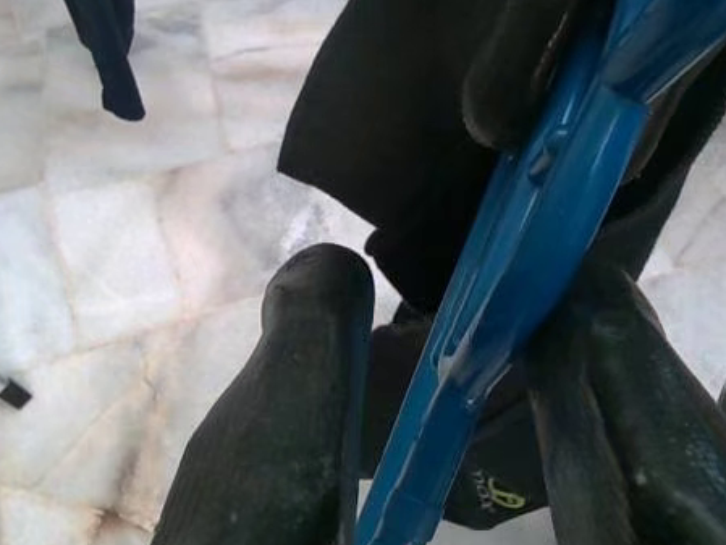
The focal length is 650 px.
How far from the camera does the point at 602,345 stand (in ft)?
0.221

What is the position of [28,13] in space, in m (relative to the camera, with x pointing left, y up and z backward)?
(0.587, 0.455, -1.145)

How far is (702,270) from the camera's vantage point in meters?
0.887

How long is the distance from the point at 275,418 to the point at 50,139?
109.4cm

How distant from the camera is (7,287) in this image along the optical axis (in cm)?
91.4

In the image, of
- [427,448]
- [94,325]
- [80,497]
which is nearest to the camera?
[427,448]

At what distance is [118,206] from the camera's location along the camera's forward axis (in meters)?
0.962

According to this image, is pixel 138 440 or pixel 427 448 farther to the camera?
pixel 138 440

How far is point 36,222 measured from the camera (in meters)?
0.958

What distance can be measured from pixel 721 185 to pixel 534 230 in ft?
3.368

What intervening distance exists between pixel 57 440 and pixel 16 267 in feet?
0.865

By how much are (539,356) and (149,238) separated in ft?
3.015

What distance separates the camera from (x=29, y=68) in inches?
42.84

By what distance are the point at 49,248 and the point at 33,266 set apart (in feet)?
0.106

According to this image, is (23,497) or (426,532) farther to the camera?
(23,497)

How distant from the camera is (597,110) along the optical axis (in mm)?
70

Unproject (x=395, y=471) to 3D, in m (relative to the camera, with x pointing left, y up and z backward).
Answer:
(-0.007, -0.039, -0.127)

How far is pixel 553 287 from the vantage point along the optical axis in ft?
0.251

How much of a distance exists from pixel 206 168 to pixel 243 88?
162 millimetres

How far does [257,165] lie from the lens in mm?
986

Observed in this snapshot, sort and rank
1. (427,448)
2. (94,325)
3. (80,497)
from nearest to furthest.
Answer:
(427,448) < (80,497) < (94,325)

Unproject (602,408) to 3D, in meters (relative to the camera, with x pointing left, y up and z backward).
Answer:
(-0.024, -0.014, -0.064)

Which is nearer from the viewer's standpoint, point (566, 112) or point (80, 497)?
point (566, 112)
